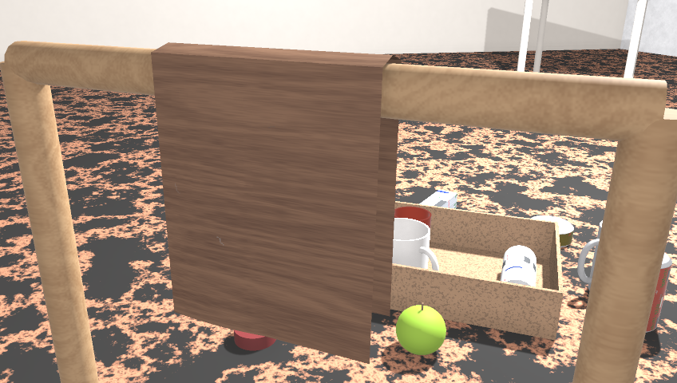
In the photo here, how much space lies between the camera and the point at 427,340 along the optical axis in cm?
71.5

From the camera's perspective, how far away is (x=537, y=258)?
3.325 feet

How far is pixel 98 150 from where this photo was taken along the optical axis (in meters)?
1.648

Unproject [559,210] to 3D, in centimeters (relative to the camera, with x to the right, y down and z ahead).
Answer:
(49.0, 4.2, 124.3)

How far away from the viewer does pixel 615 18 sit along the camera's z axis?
4.610 meters

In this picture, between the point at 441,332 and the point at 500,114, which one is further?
the point at 441,332

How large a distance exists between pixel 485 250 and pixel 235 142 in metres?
0.818

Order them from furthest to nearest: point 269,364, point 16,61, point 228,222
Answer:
point 269,364 → point 16,61 → point 228,222

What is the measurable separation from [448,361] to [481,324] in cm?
10.3

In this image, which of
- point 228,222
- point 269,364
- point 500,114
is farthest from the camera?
point 269,364

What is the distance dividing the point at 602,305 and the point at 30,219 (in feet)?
1.210

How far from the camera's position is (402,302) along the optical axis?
2.759ft

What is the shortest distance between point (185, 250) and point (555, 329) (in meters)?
0.606

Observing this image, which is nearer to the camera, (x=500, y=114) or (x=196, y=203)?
(x=500, y=114)

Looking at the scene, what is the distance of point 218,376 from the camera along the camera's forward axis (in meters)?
0.701

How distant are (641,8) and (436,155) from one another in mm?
975

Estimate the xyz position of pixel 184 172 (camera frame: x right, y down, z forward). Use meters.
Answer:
(-0.090, -0.011, 0.325)

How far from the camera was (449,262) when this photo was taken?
0.992 meters

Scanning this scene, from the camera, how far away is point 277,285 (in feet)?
1.063

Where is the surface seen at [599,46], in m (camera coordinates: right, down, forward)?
(2.176, -1.206, 4.657)

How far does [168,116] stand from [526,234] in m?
0.823

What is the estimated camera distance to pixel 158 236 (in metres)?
1.088
